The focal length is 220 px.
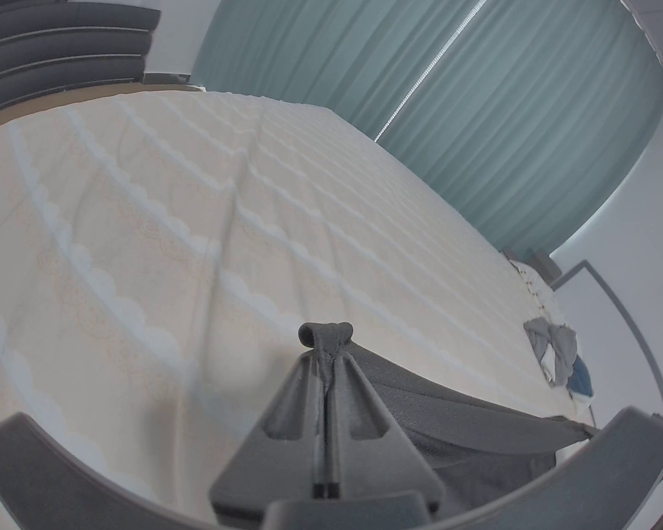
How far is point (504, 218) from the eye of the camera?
1.339m

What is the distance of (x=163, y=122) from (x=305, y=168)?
9.39 inches

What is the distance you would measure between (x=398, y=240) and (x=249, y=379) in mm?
325

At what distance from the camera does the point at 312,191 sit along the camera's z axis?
318 mm

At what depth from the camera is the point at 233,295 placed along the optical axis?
0.158m

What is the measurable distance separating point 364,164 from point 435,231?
0.904 feet

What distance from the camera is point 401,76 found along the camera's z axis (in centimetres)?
100.6

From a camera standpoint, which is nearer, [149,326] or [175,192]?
[149,326]

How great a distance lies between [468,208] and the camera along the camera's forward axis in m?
1.374

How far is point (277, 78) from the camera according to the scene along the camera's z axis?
1.183 m

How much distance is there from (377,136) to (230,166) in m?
1.316

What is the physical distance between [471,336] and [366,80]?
1.465m

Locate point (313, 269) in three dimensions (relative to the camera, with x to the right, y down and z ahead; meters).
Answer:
(-0.018, 0.005, 0.220)

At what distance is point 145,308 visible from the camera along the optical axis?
113 millimetres

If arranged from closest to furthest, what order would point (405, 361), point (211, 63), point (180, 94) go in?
point (405, 361), point (180, 94), point (211, 63)

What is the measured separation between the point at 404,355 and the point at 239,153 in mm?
329

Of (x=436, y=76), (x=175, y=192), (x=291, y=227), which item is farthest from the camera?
(x=436, y=76)

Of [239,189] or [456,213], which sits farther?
[456,213]

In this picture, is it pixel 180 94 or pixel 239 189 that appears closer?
pixel 239 189

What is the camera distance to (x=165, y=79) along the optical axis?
112.8 cm

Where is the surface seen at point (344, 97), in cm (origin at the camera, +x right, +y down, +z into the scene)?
(8.9, -106.9, 116.6)

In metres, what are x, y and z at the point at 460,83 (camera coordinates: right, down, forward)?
(0.783, -1.052, 0.925)

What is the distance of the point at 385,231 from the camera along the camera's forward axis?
14.62 inches
